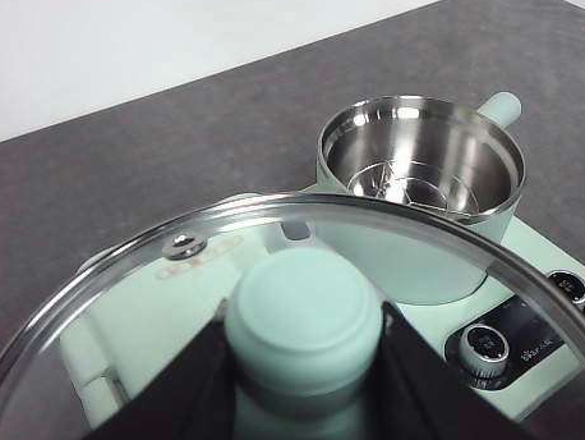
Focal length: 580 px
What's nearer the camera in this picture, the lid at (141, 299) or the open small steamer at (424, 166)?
the lid
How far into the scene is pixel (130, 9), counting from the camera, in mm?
approx. 676 mm
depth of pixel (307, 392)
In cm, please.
approx. 10.3 cm
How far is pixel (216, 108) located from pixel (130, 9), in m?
approx. 0.152 m
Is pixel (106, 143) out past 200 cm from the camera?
no
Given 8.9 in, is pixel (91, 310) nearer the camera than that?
yes
